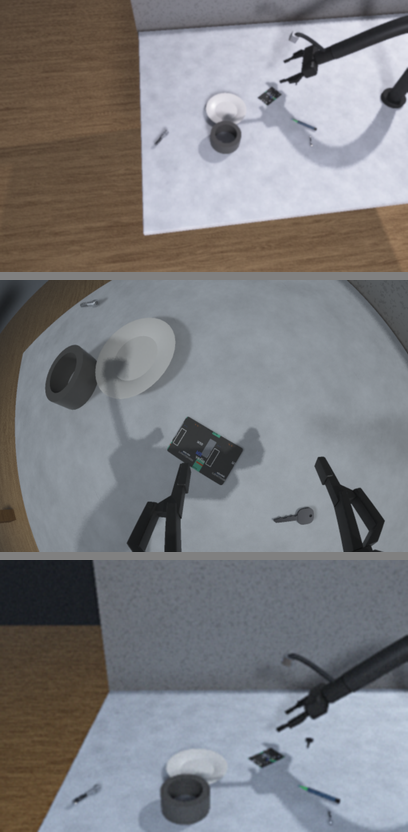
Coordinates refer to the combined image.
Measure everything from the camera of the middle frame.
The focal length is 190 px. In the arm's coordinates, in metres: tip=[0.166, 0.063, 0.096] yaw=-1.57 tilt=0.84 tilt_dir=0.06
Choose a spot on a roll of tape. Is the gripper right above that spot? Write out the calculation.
Roll of tape: at (78, 381)
Where the gripper would land, going straight down: (251, 465)
Offset right in the image ~ -0.258 m
Offset up in the image ~ 0.118 m
Image right, in the arm's axes = (cos(yaw), sin(yaw)) = (cos(-1.57), sin(-1.57)) = (0.001, -1.000)
Image up, in the arm's axes = (-sin(yaw), cos(yaw)) = (1.000, 0.001)
Move = offset right * image right + offset up * image up = -0.258 * (0.001, -1.000) + 0.118 * (1.000, 0.001) = (0.118, 0.258) m
New position = tip + move = (0.166, 0.063) + (0.118, 0.258) = (0.284, 0.321) m
Length of the move = sqrt(0.118**2 + 0.258**2) = 0.284 m
Lined up (within 0.02 m)? 0.284 >= 0.02, so no
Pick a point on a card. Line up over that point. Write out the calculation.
Card: at (204, 450)
Where the gripper would land, going straight down: (251, 465)
Offset right in the image ~ -0.057 m
Offset up in the image ~ 0.020 m
Image right, in the arm's axes = (cos(yaw), sin(yaw)) = (cos(-1.57), sin(-1.57)) = (0.001, -1.000)
Image up, in the arm's axes = (-sin(yaw), cos(yaw)) = (1.000, 0.001)
Move = offset right * image right + offset up * image up = -0.057 * (0.001, -1.000) + 0.020 * (1.000, 0.001) = (0.020, 0.057) m
New position = tip + move = (0.166, 0.063) + (0.020, 0.057) = (0.186, 0.120) m
Length of the move = sqrt(0.020**2 + 0.057**2) = 0.060 m
Lined up to begin with (within 0.02 m)? 0.060 >= 0.02, so no
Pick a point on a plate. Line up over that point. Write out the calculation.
Plate: at (135, 358)
Where the gripper would land, going straight down: (251, 465)
Offset right in the image ~ -0.176 m
Offset up in the image ~ 0.166 m
Image right, in the arm's axes = (cos(yaw), sin(yaw)) = (cos(-1.57), sin(-1.57)) = (0.001, -1.000)
Image up, in the arm's axes = (-sin(yaw), cos(yaw)) = (1.000, 0.001)
Move = offset right * image right + offset up * image up = -0.176 * (0.001, -1.000) + 0.166 * (1.000, 0.001) = (0.166, 0.176) m
New position = tip + move = (0.166, 0.063) + (0.166, 0.176) = (0.332, 0.239) m
Length of the move = sqrt(0.166**2 + 0.176**2) = 0.242 m
Lined up to begin with (within 0.02 m)? 0.242 >= 0.02, so no
